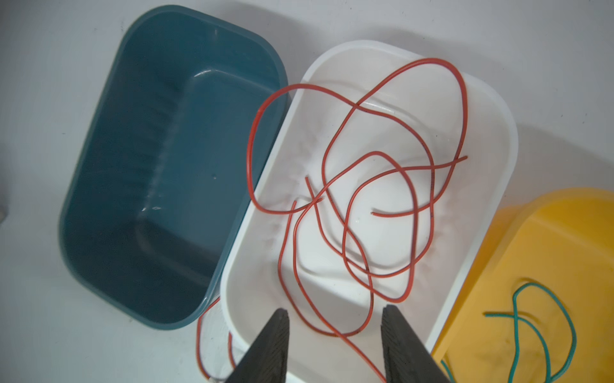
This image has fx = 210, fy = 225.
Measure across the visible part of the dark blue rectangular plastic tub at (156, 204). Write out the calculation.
Actual size ~ 25.6 cm
Edges: (120, 308), (219, 20)
Size in the image = sqrt((219 - 120)**2 + (308 - 20)**2) = 305 px
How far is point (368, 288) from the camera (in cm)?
21.3
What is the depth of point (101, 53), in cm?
28.6
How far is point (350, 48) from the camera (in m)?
0.18
